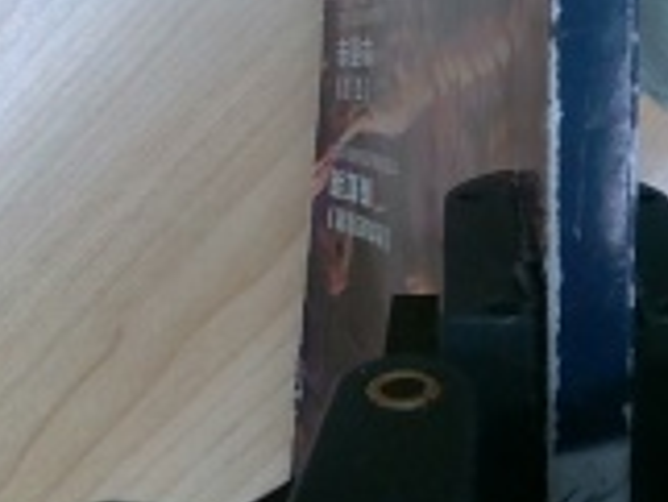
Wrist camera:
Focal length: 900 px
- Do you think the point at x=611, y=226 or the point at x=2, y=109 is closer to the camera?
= point at x=611, y=226
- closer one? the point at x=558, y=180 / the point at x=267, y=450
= point at x=558, y=180
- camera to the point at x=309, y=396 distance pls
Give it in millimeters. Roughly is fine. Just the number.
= 261
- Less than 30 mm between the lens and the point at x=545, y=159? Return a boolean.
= False
